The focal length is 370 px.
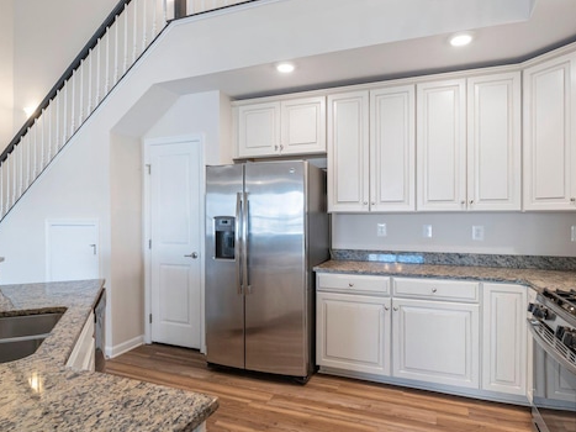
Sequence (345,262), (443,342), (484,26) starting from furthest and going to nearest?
(345,262) → (443,342) → (484,26)

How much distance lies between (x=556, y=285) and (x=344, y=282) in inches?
55.7

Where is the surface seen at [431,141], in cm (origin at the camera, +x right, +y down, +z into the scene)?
(117, -61, 299)

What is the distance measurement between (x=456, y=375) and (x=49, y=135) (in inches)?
182

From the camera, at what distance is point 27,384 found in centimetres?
97

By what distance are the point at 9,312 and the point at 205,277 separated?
5.39 ft

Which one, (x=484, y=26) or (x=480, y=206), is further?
(x=480, y=206)

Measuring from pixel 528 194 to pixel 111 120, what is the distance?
372 cm

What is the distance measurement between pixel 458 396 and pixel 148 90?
368cm

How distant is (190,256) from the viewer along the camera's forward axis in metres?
3.76

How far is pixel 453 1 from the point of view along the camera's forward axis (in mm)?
2343

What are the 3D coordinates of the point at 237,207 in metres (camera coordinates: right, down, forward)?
(-0.43, -0.07, 3.11)

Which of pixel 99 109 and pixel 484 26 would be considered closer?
pixel 484 26

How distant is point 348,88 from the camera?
3212 mm

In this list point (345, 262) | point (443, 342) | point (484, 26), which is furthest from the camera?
point (345, 262)

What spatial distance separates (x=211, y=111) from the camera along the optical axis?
355cm

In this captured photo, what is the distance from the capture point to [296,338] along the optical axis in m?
2.99

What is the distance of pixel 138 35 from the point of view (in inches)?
165

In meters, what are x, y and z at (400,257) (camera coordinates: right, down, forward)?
(1.02, 0.38, 3.35)

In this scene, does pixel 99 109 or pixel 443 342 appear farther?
pixel 99 109

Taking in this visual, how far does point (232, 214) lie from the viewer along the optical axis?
3155 millimetres

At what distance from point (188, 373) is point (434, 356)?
6.75 ft

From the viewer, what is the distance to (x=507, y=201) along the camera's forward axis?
9.19 ft
